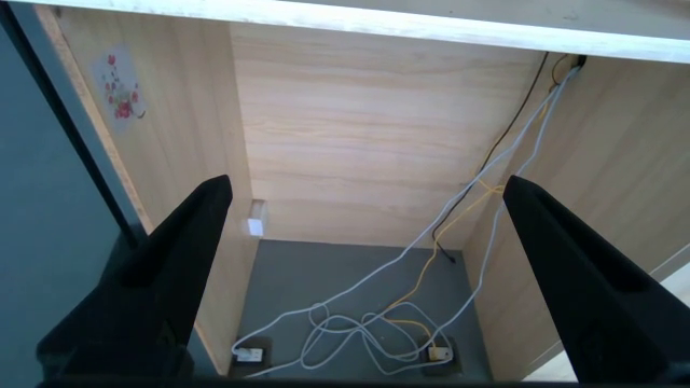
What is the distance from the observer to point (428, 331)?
106.9 cm

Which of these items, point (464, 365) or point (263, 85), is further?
point (464, 365)

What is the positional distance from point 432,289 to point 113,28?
1.03m

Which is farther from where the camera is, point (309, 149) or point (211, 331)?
point (309, 149)

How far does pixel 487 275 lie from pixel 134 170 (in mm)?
948

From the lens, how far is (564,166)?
0.77 meters

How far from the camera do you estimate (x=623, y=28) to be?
282 mm

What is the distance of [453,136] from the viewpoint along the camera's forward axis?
0.92 meters

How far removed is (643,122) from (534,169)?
280 mm

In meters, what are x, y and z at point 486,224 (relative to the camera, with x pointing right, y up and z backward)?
(0.415, -0.055, -1.082)

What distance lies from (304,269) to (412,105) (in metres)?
0.60

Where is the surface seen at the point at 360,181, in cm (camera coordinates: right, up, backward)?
(4.0, 6.8, -102.4)

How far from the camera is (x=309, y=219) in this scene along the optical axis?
3.717ft

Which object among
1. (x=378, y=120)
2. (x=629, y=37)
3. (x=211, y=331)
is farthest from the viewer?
(x=378, y=120)

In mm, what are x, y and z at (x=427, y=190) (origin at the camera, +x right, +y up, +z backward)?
(233, 45, -1050)

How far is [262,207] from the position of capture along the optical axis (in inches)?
41.27

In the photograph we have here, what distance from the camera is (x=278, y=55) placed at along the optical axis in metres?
0.76

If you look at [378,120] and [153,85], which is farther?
[378,120]

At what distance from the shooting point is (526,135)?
889mm

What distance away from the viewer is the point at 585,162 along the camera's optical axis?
2.338 ft

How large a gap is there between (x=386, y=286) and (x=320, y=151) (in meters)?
0.48

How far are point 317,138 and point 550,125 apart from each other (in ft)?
1.77

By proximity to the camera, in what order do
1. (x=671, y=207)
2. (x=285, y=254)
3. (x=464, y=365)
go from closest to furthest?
(x=671, y=207) < (x=464, y=365) < (x=285, y=254)
